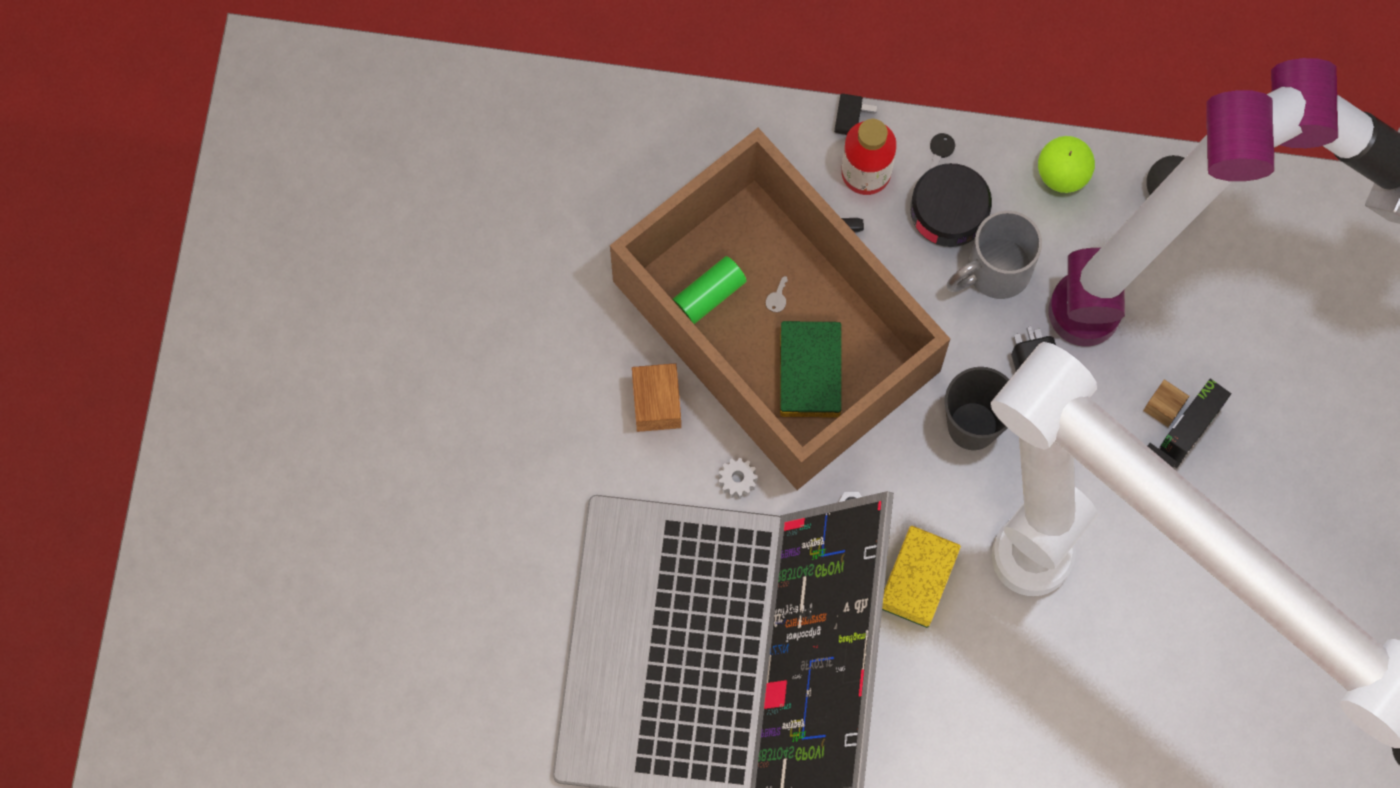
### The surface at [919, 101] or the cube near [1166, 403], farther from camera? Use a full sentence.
Given the surface at [919, 101] and the cube near [1166, 403], the farther one from the lens is the surface at [919, 101].

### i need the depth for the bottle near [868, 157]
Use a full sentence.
The bottle near [868, 157] appears at a camera distance of 2.95 meters.

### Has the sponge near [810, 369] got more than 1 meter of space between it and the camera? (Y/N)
Y

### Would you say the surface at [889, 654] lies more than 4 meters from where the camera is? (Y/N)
N

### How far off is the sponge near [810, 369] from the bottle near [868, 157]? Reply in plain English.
Straight-line distance, the bottle near [868, 157] to the sponge near [810, 369]: 0.23 meters.

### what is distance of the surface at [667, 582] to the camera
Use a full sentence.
The distance between the lens and the surface at [667, 582] is 2.91 meters.

